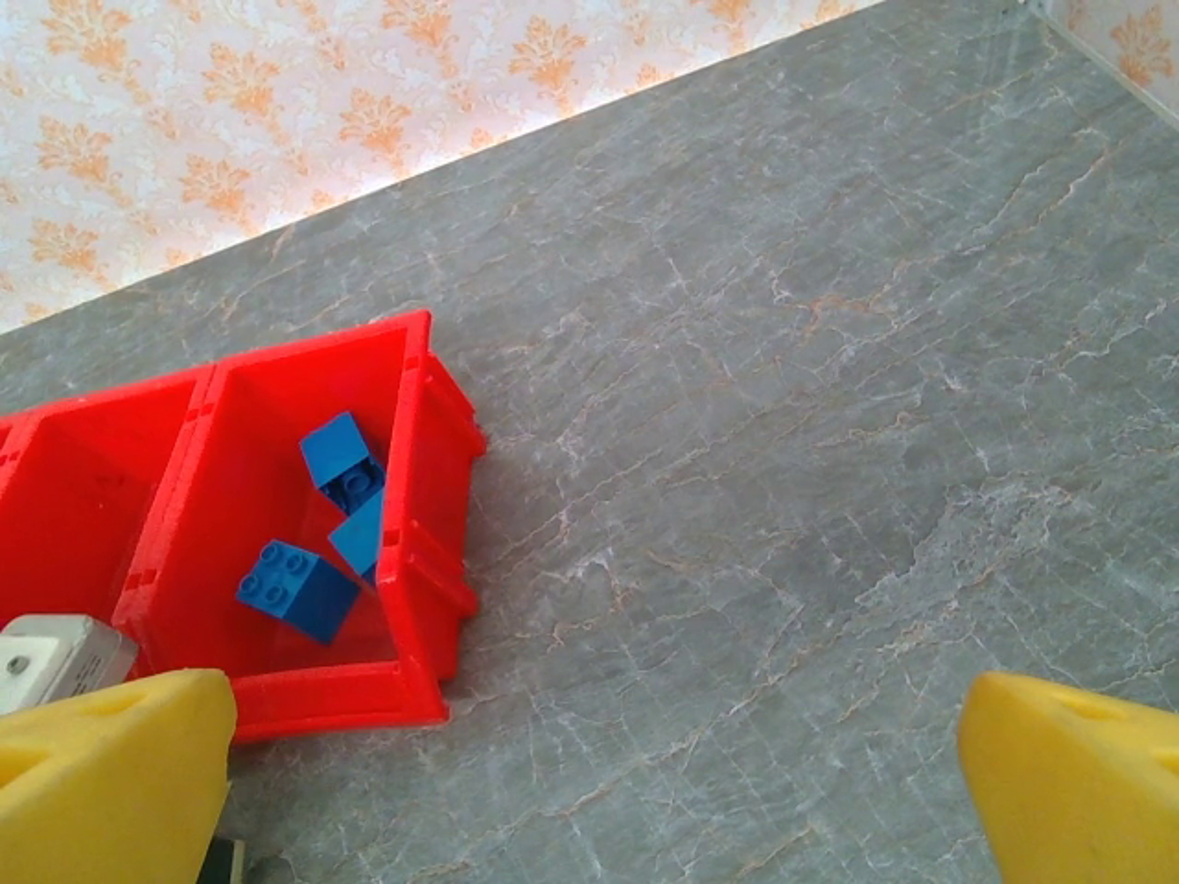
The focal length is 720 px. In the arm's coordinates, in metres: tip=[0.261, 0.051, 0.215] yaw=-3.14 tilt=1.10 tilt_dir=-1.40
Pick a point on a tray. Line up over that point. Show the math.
Tray: pixel (433, 461)
Going straight down, the gripper lands at: (778, 854)
Error right in the picture: about -0.132 m
Error up in the picture: about 0.159 m
Picture right, in the arm's axes = (cos(yaw), sin(yaw)) = (cos(-3.14), sin(-3.14)) = (-1.000, -0.002)
Picture up, in the arm's axes = (-sin(yaw), cos(yaw)) = (0.002, -1.000)
Move = error right * picture right + error up * picture up = -0.132 * (-1.000, -0.002) + 0.159 * (0.002, -1.000) = (0.132, -0.159) m
Goal = tip + move = (0.261, 0.051) + (0.132, -0.159) = (0.393, -0.108) m
Length of the move = sqrt(0.132^2 + (-0.159)^2) = 0.207 m
Already lined up (within 0.02 m)? 0.207 >= 0.02, so no
